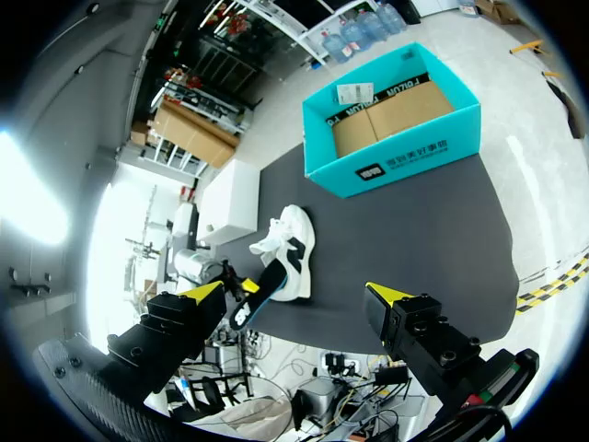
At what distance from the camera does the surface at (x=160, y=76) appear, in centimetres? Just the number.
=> 210.0
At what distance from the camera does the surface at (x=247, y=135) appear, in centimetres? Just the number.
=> 318.6
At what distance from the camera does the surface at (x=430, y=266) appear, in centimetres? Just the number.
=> 32.2
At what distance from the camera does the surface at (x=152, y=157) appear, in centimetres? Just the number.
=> 391.9
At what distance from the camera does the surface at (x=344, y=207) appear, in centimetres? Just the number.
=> 51.9
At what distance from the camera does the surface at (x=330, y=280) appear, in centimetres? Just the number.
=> 49.1
